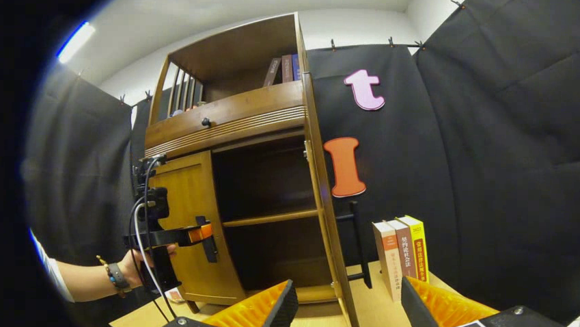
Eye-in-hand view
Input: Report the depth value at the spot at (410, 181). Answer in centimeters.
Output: 94 centimeters.
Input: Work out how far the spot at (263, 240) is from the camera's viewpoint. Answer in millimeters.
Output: 854 millimeters.
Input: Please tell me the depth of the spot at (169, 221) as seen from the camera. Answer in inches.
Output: 23 inches.
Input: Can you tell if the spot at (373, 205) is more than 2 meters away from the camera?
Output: No.
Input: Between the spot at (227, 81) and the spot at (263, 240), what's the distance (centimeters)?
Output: 89 centimeters.
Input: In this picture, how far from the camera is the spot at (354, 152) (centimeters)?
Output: 103 centimeters.
